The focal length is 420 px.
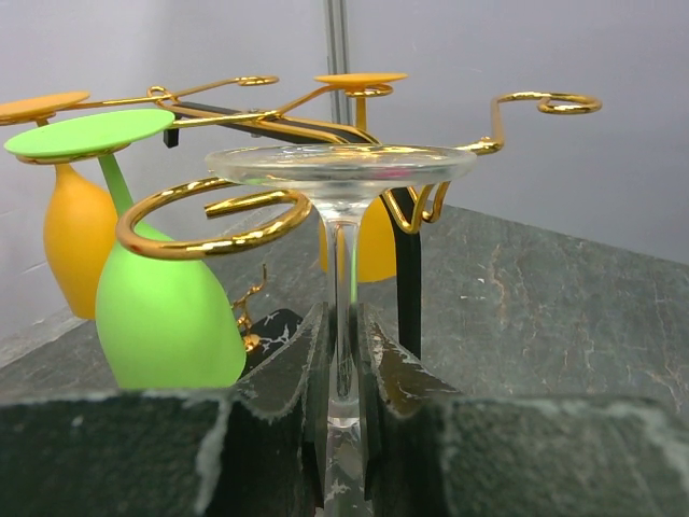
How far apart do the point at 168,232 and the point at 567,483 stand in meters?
0.65

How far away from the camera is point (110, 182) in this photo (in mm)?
215

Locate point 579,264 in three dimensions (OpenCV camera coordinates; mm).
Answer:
(320, 9, 584)

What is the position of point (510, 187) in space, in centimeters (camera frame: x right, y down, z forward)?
(27.8, -12.2, 72.8)

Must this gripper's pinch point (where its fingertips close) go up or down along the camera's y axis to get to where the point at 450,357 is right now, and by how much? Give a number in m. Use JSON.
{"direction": "down", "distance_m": 0.088}

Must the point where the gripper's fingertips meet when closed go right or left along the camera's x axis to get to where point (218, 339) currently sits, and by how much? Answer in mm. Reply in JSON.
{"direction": "left", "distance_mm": 79}

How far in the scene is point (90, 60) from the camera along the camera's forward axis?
1.552ft

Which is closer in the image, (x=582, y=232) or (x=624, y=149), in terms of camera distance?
(x=624, y=149)

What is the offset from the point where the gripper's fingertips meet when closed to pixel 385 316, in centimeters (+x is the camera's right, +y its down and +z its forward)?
(4.5, 5.2, 36.9)

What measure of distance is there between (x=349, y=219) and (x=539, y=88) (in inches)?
25.24

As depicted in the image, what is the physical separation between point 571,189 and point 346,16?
0.50m

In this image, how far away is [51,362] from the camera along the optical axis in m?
0.48

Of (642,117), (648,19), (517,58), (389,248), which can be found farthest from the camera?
(517,58)

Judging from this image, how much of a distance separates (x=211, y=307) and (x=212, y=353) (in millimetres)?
29

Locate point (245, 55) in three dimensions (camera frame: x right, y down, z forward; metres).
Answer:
(-0.162, -0.311, 0.642)

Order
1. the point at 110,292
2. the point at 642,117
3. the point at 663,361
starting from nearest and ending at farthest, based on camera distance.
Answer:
the point at 110,292
the point at 663,361
the point at 642,117

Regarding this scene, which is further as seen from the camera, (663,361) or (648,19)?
(648,19)

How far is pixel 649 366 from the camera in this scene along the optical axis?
42.7 centimetres

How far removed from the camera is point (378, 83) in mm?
307

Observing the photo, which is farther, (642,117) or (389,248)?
(642,117)

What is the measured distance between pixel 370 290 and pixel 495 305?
0.524ft

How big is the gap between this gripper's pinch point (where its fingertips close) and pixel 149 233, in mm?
146

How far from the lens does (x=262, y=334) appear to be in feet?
1.55

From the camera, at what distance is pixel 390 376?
0.08 meters

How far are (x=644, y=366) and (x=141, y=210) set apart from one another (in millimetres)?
491

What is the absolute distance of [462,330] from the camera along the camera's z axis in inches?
19.20

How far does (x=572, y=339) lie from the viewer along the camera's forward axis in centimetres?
46.4
